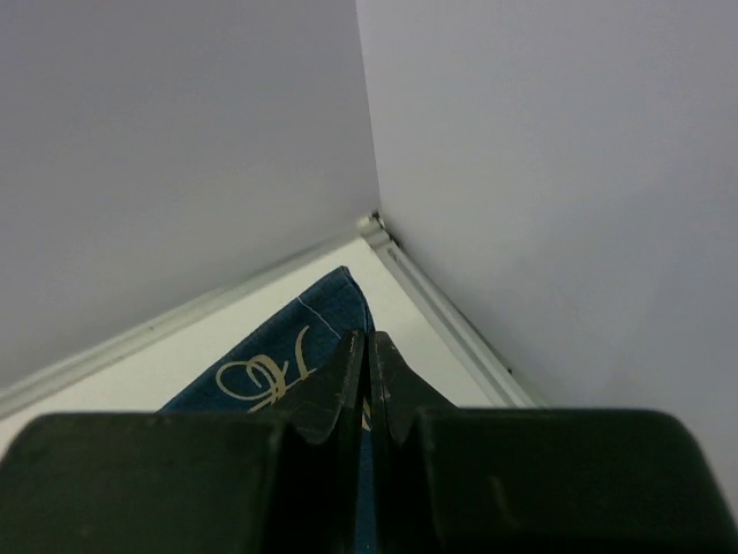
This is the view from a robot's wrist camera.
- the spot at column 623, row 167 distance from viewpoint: 300 mm.
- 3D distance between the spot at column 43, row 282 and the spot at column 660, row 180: 632 mm.
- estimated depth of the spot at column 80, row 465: 32 mm.
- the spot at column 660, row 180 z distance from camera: 280 mm.
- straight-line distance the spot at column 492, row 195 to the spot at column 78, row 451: 451 mm.
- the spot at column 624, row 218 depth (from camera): 319 mm.
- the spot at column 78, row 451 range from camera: 32 mm.
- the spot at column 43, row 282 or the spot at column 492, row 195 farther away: The spot at column 43, row 282.
